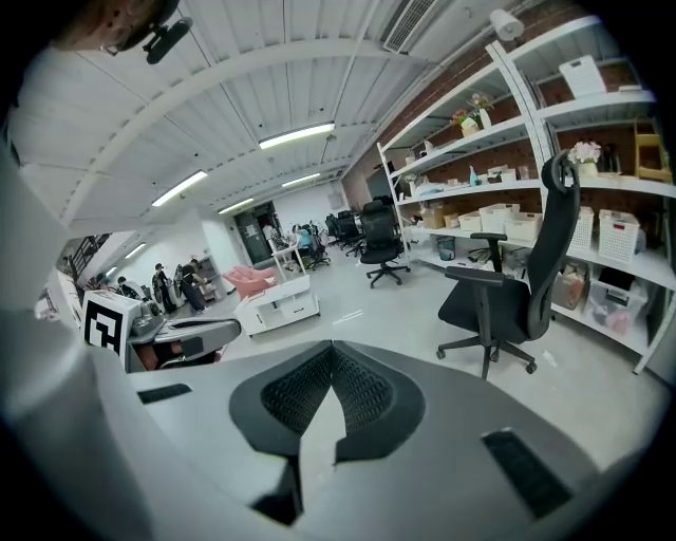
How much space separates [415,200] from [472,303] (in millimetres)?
1589

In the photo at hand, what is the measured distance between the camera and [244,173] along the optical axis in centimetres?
337.9

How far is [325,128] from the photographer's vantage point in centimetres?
205.8

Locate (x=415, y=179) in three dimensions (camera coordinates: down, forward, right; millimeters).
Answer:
(-1256, 2004, 1166)

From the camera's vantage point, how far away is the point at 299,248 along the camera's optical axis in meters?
3.976

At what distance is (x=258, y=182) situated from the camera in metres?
4.333

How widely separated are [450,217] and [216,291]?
5.410 meters

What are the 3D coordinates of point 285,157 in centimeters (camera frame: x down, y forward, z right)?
(-267.6, 343.3, -122.1)

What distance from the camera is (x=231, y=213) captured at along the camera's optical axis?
5.038 meters

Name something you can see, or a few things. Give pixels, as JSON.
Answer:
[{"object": "office chair", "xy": [485, 308]}]

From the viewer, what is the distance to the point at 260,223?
16.988 ft

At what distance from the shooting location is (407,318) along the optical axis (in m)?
1.424

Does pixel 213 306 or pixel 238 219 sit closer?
pixel 213 306

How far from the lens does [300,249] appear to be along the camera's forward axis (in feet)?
13.248

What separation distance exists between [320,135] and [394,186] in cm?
211.3

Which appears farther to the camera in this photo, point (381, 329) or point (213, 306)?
point (213, 306)

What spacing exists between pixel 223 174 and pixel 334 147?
2840 millimetres

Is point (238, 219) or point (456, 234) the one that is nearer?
point (456, 234)
